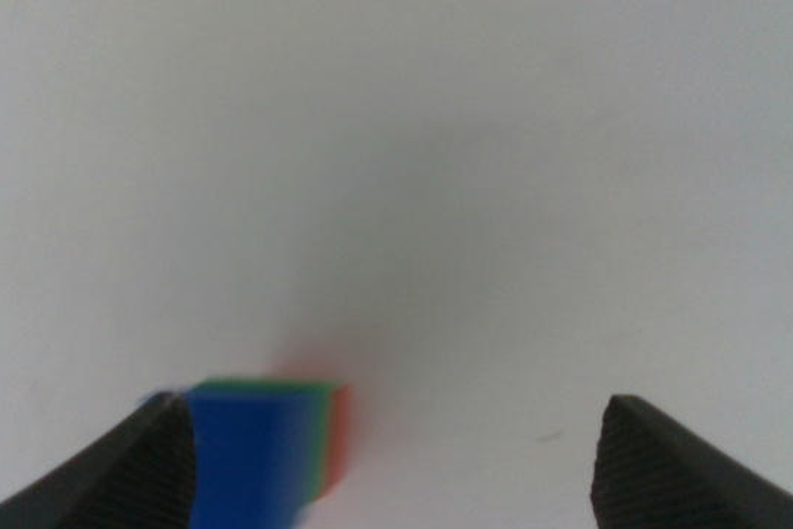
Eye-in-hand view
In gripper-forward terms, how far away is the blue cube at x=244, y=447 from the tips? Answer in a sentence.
The axial distance from the jaws to the blue cube at x=244, y=447 is 9.9 centimetres.

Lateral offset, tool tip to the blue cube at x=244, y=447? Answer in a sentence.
The left/right gap between the gripper fingers and the blue cube at x=244, y=447 measures 4.7 centimetres left.

